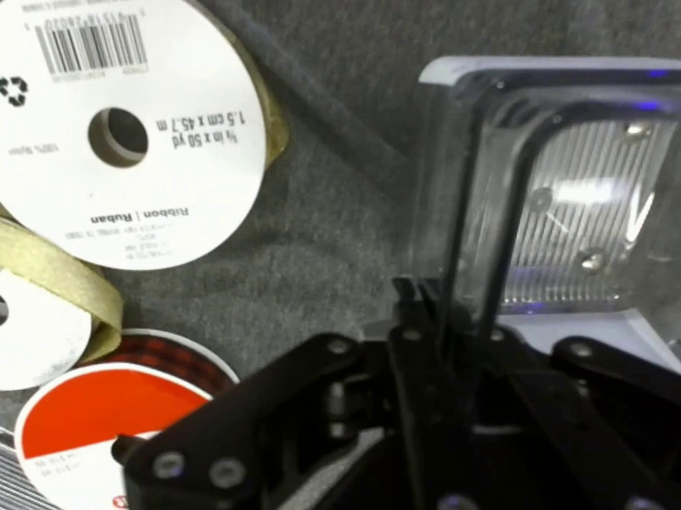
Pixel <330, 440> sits 120 mm from the camera.
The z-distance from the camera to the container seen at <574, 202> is 205 mm.
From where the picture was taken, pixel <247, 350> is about 248 mm away.
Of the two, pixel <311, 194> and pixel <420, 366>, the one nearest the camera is pixel <420, 366>.
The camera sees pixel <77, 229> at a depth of 197 mm.
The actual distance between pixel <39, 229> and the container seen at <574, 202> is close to 206 mm.
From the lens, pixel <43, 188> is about 190 mm away.
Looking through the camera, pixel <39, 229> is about 197 mm away.
